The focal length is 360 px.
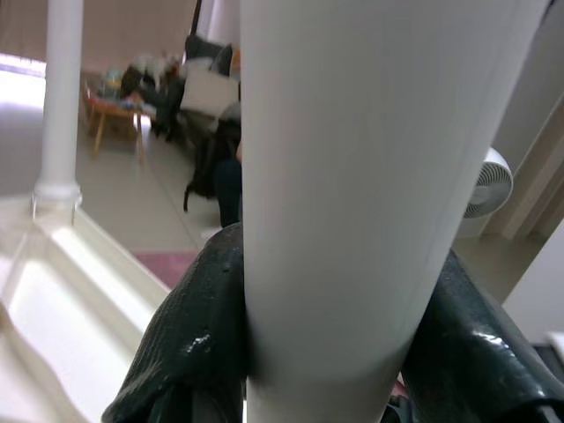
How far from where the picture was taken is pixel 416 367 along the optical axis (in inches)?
2.42

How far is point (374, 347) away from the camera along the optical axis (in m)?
0.060

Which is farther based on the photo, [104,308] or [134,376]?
[104,308]

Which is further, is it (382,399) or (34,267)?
(34,267)

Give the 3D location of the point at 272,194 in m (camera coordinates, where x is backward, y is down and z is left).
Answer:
(-0.054, -0.003, 0.002)

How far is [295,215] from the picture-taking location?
5.3 cm

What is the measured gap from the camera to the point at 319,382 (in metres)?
0.063

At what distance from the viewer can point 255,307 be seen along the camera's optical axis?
0.063m

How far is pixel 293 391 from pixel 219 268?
0.086ft

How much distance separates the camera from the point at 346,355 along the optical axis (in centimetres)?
6.0

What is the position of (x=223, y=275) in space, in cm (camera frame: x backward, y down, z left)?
(-6.4, 1.1, 1.1)

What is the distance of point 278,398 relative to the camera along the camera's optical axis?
0.221 feet

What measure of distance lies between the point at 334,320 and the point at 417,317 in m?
0.015

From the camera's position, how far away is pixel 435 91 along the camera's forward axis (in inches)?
2.15

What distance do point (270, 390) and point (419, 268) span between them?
0.037m

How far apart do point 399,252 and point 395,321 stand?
1.3 cm

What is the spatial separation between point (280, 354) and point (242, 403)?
1.0cm

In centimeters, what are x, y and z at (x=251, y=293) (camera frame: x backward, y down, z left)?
(-6.3, 1.4, 0.6)

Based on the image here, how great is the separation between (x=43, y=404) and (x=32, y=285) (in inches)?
6.06

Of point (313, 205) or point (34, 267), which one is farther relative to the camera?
point (34, 267)

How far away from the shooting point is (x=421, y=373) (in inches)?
2.36
